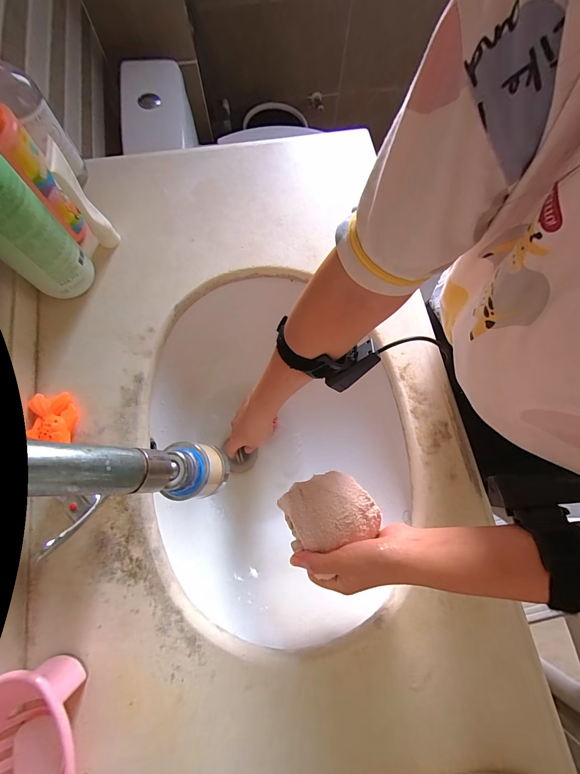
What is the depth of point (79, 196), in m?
0.389
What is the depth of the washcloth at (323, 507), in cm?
34.4
